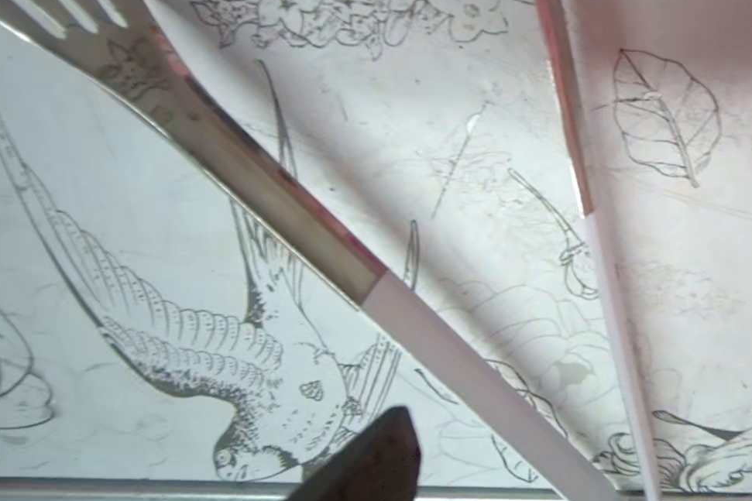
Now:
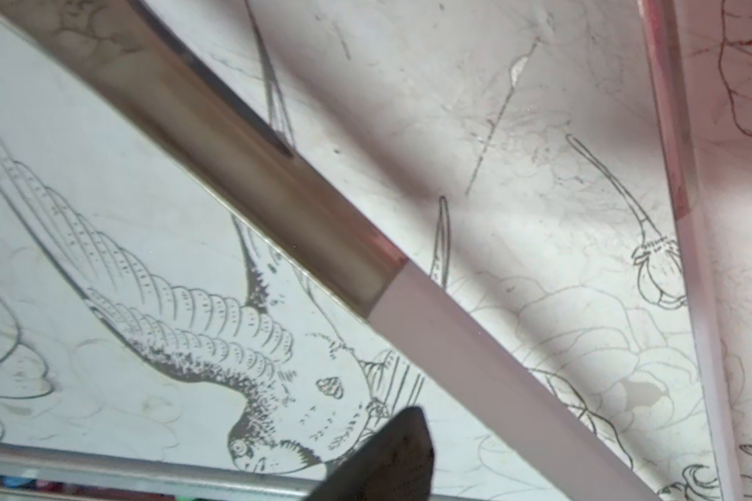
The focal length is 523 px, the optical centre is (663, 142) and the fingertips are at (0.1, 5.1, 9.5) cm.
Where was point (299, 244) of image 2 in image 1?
[312, 253]
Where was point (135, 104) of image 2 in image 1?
[200, 155]
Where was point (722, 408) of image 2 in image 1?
[632, 379]
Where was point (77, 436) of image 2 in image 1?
[68, 461]
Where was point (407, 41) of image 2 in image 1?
[390, 106]
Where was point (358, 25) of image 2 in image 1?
[354, 95]
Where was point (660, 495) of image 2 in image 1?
[593, 464]
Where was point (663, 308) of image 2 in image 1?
[585, 299]
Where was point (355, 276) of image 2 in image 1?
[353, 279]
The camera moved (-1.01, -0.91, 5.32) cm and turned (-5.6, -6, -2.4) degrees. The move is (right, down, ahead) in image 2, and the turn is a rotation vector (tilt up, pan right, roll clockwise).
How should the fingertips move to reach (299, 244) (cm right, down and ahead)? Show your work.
Same point in image 1: (312, 253)
Lens distortion: small
Without the rotation = (312, 253) rotated by (5.6, 6, 2.4) degrees = (388, 183)
Disparity in x = 388 - 299 = 89 px
Pixels from centre = 388 - 663 = -275 px
Depth = (focal length * move right - pixels from centre * move ahead) / disparity = (523 * (-1.01) - (-275) * 5.32) / 89 = (-528.23 - (-1463)) / 89 = 934.77 / 89 = 10.5 cm
Right of the camera = (x - centre x) * depth / focal length = (299 - 663) * 10.5 / 523 = -7.3 cm
Down from the camera = (y - centre y) * depth / focal length = (244 - 142) * 10.5 / 523 = 2.0 cm
Offset = (right, down, depth) - fingertips = (-7.3, 2.0, 10.5) - (0.1, 5.1, 9.5) = (-7.4, -3.1, 1.0) cm
Between the fingers? no
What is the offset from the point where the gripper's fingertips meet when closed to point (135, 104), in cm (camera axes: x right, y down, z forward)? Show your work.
Same point in image 1: (200, 155)
Lens distortion: small
Without the rotation = (200, 155) rotated by (5.6, 6, 2.4) degrees = (289, 88)
Disparity in x = 289 - 135 = 154 px
Pixels from centre = 289 - 663 = -374 px
Depth = (focal length * move right - pixels from centre * move ahead) / disparity = (523 * (-1.01) - (-374) * 5.32) / 154 = (-528.23 - (-1989.68)) / 154 = 1461.45 / 154 = 9.5 cm
Right of the camera = (x - centre x) * depth / focal length = (135 - 663) * 9.5 / 523 = -9.6 cm
Down from the camera = (y - centre y) * depth / focal length = (104 - 142) * 9.5 / 523 = -0.7 cm
Offset = (right, down, depth) - fingertips = (-9.6, -0.7, 9.5) - (0.1, 5.1, 9.5) = (-9.7, -5.8, 0.0) cm
Between the fingers? no
